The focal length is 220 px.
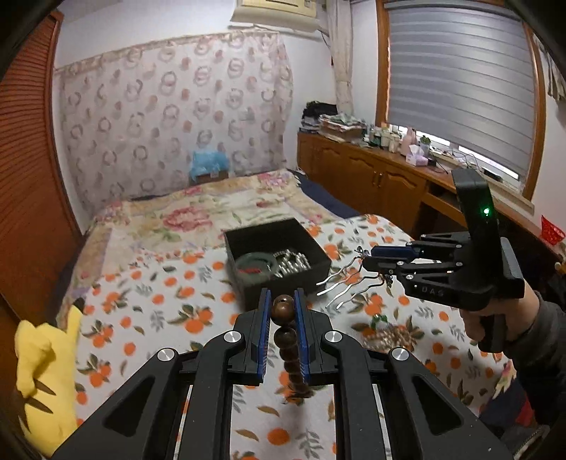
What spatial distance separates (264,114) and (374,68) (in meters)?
1.199

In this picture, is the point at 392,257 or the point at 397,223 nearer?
the point at 392,257

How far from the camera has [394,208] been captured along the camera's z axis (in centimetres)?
139.8

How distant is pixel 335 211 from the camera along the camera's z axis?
1.138 meters

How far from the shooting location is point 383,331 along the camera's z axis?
26.2 centimetres

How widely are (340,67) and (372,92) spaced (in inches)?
16.62

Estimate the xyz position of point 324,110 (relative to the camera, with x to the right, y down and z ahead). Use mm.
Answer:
(421, -1314, 1883)

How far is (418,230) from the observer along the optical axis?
1.333 meters

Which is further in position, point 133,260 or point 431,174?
point 431,174

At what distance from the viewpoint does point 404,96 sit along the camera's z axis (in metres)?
1.376

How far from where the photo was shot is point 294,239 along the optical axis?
1.276 feet

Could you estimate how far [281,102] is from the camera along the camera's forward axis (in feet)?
6.170

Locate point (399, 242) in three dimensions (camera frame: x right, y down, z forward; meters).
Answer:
(0.258, 0.004, 0.432)

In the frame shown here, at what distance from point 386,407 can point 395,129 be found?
7.207 ft

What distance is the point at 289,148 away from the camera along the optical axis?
7.393ft

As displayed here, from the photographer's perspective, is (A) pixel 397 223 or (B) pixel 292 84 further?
(B) pixel 292 84

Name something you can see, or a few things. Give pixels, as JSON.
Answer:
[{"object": "toy", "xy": [46, 364]}]
